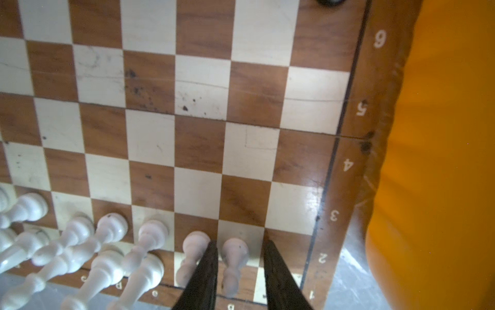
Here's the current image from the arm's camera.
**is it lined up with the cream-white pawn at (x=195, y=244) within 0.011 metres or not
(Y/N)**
N.

